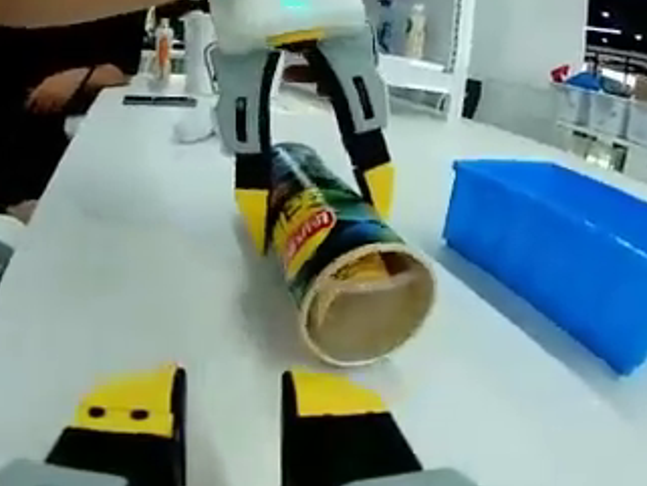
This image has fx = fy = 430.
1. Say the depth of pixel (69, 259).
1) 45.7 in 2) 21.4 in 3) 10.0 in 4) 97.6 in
3) 10.0 in
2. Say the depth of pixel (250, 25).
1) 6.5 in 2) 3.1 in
1) 6.5 in
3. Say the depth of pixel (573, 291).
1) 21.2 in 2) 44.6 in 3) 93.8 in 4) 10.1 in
4) 10.1 in
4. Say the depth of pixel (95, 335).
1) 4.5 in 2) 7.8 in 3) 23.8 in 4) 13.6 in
2) 7.8 in
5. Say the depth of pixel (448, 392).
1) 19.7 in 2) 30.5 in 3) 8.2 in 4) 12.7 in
3) 8.2 in
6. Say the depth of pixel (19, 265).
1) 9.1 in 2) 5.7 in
1) 9.1 in
